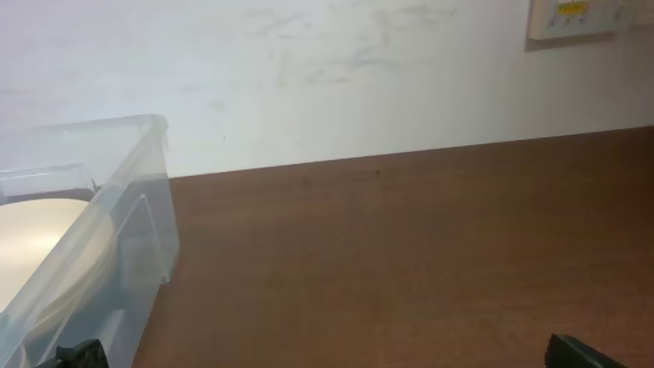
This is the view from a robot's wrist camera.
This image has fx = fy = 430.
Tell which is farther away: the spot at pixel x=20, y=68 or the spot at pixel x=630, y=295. The farther one is the spot at pixel x=20, y=68.
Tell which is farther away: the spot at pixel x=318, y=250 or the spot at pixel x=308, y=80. The farther one is the spot at pixel x=308, y=80.
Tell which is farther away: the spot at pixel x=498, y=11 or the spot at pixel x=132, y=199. The farther one is the spot at pixel x=498, y=11.
